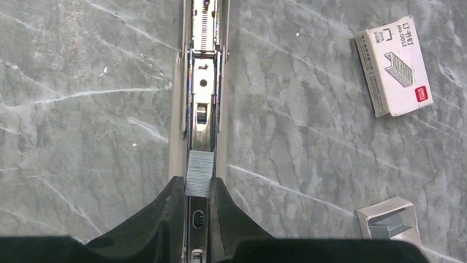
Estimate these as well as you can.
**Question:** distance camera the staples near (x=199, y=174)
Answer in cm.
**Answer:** About 15.7 cm

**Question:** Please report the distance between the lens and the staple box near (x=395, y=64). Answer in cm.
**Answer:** About 18.2 cm

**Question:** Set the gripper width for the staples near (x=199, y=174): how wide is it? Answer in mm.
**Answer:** About 12 mm

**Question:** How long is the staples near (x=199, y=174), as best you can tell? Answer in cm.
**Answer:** About 2.3 cm

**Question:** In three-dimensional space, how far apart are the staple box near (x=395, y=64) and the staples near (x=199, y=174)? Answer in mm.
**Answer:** About 130 mm

